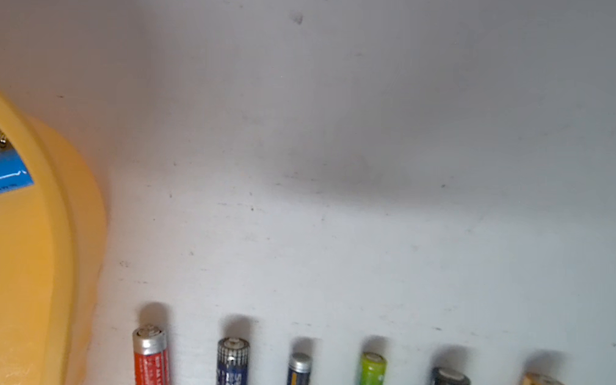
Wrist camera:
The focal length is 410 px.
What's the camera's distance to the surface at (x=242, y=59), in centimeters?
16.1 centimeters

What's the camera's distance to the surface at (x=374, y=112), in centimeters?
17.1 centimeters

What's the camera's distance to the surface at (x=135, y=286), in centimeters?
15.6 centimeters

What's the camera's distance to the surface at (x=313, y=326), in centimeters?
17.0 centimeters

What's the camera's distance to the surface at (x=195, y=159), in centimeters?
15.9 centimeters

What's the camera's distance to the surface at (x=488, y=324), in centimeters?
18.3 centimeters

